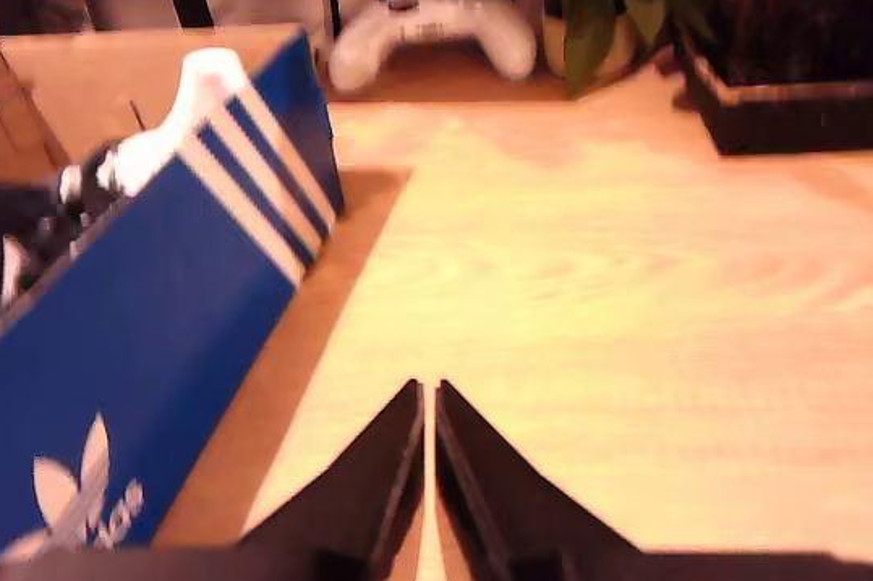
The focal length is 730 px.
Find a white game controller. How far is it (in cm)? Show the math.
Position in the image: (391, 23)
Opposite edges: (335, 43), (531, 30)
Size in pixels = sqrt((531 - 335)^2 + (43 - 30)^2) = 196 px
Real size: about 15.0 cm
Depth = focal length * real size / size in pixels = 730 * 15.0 / 196 = 55.9 cm
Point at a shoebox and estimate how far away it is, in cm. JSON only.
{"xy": [85, 411], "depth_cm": 23.4}
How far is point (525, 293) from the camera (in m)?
0.35
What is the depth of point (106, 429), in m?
0.24
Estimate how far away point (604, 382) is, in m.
0.30
